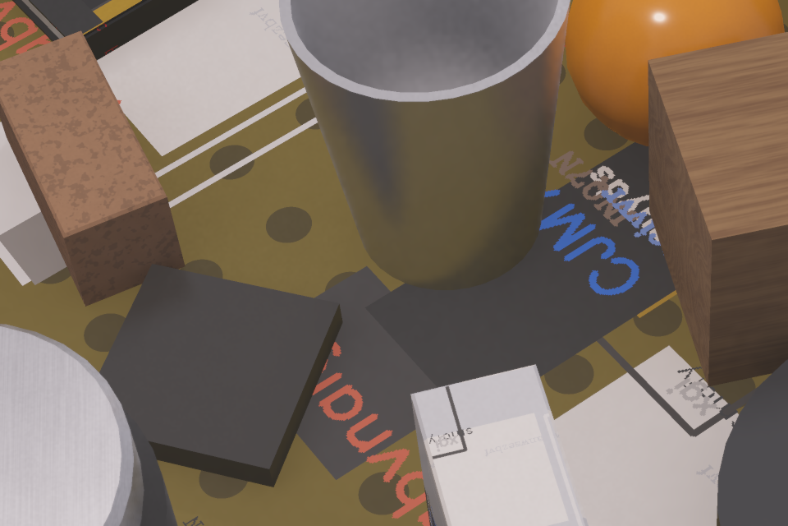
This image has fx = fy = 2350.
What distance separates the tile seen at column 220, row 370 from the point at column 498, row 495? Just about 13.9cm.
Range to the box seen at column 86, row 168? Roughly 65.2cm.
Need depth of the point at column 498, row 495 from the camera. About 51.6cm from the camera.
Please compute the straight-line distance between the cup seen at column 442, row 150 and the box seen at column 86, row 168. It's about 11.2cm.
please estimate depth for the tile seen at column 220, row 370 I'd say 63.4cm.
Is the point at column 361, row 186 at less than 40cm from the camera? no
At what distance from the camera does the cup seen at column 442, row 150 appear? 59.6cm from the camera.
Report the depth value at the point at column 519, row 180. Close to 62.3cm.
